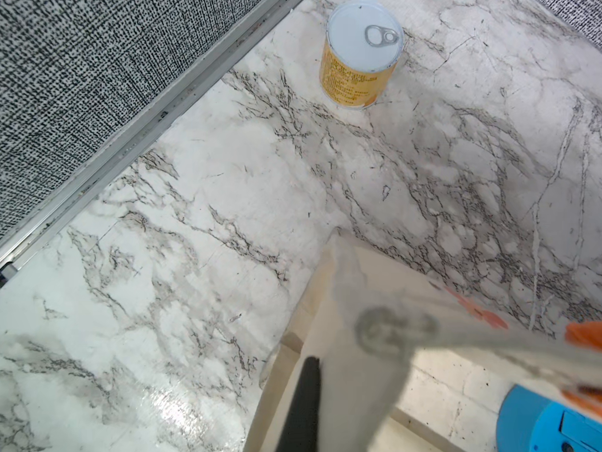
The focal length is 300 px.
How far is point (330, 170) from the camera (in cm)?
30.6
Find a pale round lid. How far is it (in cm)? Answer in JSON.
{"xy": [363, 30], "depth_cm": 27.8}
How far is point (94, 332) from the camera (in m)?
0.25
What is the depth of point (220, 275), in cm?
27.1
